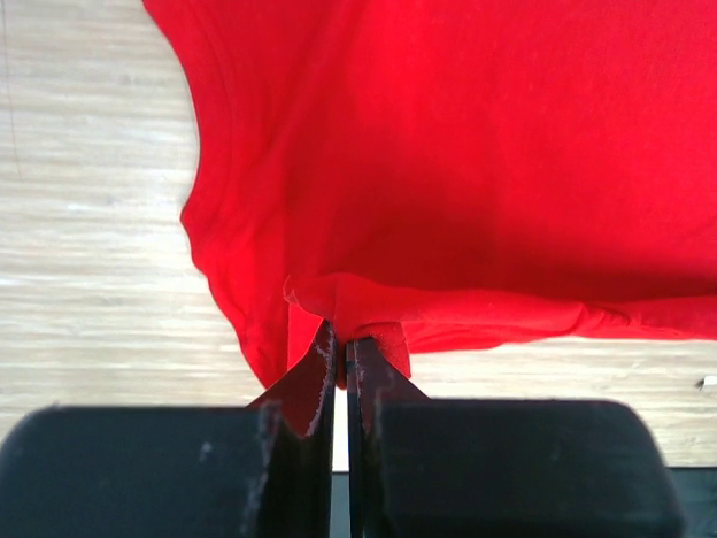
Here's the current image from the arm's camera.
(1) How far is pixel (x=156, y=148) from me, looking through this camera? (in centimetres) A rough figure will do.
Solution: 26 centimetres
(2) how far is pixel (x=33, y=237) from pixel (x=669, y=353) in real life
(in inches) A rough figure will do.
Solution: 18 inches
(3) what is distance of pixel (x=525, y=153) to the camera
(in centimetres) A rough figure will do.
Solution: 28 centimetres
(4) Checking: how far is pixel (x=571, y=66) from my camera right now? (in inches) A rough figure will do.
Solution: 10 inches
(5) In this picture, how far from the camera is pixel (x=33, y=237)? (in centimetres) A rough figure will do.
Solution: 27 centimetres
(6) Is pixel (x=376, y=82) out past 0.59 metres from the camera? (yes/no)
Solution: no
